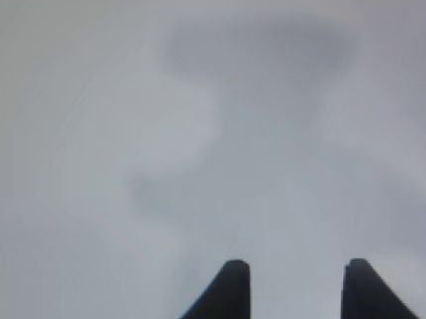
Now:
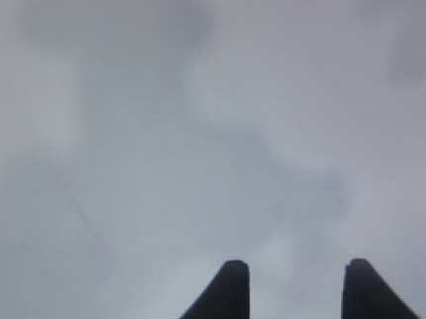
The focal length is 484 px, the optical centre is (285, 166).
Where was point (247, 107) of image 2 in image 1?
[389, 140]
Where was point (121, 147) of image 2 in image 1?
[270, 194]
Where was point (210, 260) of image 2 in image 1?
hidden
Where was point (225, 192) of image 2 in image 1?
[377, 230]
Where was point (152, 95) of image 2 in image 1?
[293, 140]
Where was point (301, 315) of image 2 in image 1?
out of view
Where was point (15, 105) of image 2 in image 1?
[174, 167]
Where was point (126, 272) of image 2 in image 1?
[289, 316]
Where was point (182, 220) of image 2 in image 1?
[337, 262]
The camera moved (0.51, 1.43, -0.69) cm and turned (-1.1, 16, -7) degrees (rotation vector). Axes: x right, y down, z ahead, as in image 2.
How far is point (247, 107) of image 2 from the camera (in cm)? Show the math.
Same point in image 1: (389, 140)
Lens distortion: small
With the camera's turn undone = (389, 140) rotated by (1.1, -16, 7) degrees = (255, 136)
Parallax in y = 136 - 107 = 29 px
Pixels from centre = 136 - 166 = -30 px
Depth = (focal length * move down - pixels from centre * move ahead) / parallax = (484 * 1.43 - (-30) * (-0.69)) / 29 = (692.12 - 20.7) / 29 = 671.42 / 29 = 23.2 cm
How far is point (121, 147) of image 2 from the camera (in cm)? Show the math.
Same point in image 1: (270, 194)
Lens distortion: small
With the camera's turn undone = (270, 194) rotated by (1.1, -16, 7) degrees = (127, 175)
Parallax in y = 175 - 147 = 28 px
Pixels from centre = 175 - 166 = 9 px
Depth = (focal length * move down - pixels from centre * move ahead) / parallax = (484 * 1.43 - 9 * (-0.69)) / 28 = (692.12 - (-6.21)) / 28 = 698.33 / 28 = 24.9 cm
